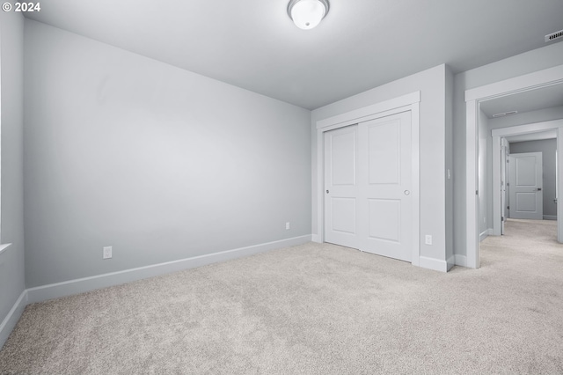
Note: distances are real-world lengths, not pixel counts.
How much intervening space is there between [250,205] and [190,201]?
0.91m

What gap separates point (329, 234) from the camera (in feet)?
13.9

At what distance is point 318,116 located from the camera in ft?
14.2

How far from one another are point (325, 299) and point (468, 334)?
998mm

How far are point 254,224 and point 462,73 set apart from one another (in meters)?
3.46

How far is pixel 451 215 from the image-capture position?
9.77 ft

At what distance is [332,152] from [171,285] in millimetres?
3174

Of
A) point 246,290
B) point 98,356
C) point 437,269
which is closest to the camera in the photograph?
point 98,356

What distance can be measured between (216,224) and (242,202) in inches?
19.3

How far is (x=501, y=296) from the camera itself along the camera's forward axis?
2129 mm

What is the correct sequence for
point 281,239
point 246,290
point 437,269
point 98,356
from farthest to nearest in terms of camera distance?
point 281,239 → point 437,269 → point 246,290 → point 98,356

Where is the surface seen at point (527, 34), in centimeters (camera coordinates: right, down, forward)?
(237, -147, 227)

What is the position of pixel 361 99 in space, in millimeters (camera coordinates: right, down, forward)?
(1246, -1355, 3639)

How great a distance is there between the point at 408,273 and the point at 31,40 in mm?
4362

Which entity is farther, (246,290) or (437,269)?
(437,269)

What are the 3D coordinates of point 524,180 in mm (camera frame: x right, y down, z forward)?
(7589, -233, 7332)

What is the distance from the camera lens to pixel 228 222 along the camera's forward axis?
3330 mm

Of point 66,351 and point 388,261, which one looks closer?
point 66,351

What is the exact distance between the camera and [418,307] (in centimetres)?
192

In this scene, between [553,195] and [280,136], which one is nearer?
[280,136]

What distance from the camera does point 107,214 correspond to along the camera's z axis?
2398 mm

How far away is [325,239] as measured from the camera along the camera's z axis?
4.29 m

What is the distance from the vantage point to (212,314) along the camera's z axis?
1.85 metres
